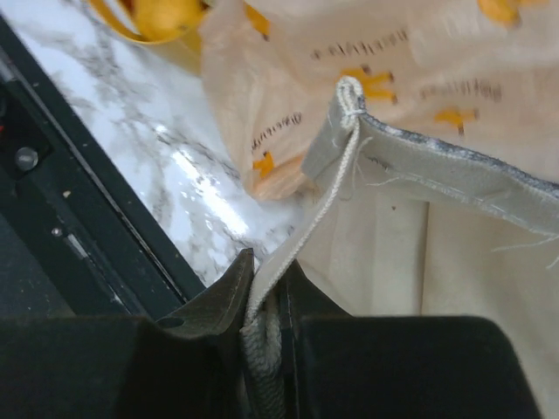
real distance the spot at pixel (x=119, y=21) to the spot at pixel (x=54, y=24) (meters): 0.195
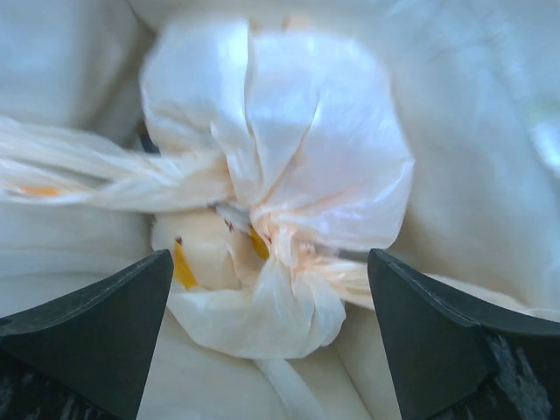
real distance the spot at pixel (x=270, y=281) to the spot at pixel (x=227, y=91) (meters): 0.118
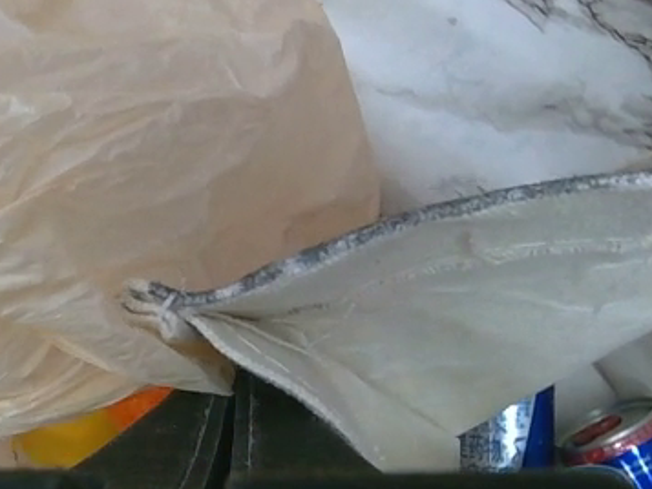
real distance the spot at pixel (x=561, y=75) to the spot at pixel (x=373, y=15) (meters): 0.104
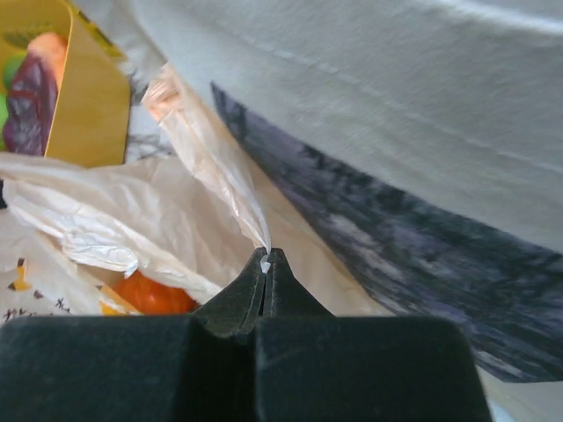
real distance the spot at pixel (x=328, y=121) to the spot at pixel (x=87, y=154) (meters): 0.345
